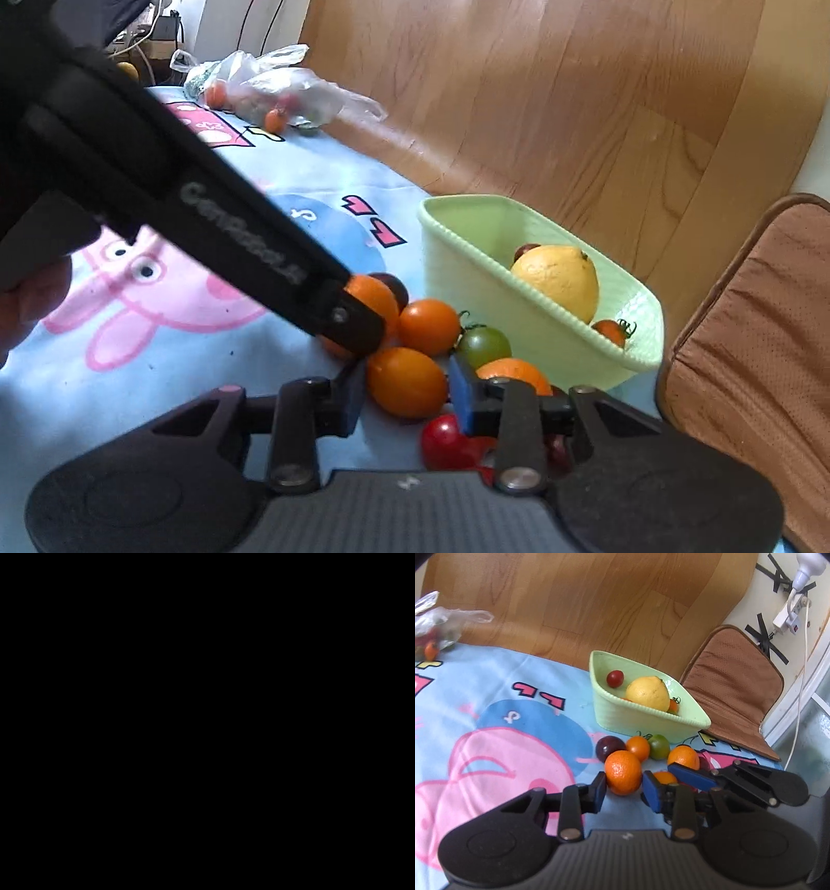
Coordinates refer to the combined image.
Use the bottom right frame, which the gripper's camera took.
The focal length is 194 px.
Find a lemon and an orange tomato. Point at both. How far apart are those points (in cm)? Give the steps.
Lemon: at (646, 693), depth ≈ 25.2 cm
Orange tomato: at (636, 747), depth ≈ 19.5 cm
Gap across the image ≈ 6.8 cm
Depth gap = 25.2 - 19.5 = 5.7 cm
Total distance = √(gap across the image² + depth gap²) = √(6.8² + 5.7²) = 8.9 cm
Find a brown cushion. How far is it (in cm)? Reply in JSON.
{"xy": [731, 688], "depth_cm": 44.9}
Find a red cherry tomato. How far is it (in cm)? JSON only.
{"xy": [615, 679], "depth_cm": 30.4}
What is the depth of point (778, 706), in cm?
53.4
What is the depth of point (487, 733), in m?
0.150
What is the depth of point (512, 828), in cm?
5.4
